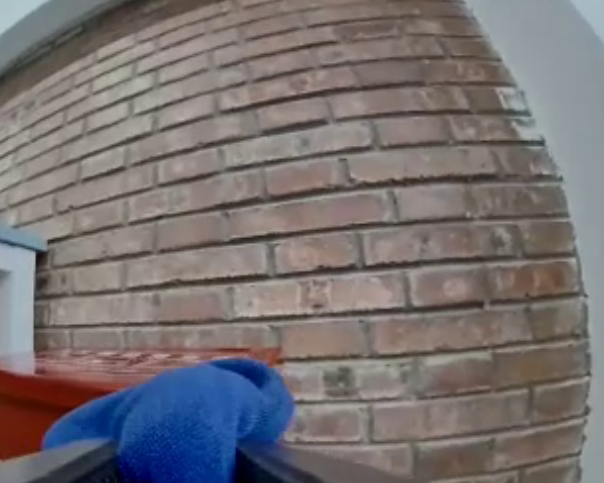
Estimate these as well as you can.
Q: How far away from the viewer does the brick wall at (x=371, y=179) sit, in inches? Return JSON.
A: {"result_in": 18.8}
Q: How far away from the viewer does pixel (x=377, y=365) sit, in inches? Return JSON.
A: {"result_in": 15.8}
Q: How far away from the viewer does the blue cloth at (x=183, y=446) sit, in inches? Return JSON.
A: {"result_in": 3.0}
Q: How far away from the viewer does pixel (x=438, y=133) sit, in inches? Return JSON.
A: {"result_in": 19.7}
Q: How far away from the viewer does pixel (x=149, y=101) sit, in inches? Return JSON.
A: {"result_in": 21.3}
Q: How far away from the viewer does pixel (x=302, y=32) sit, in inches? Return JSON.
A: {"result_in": 22.5}
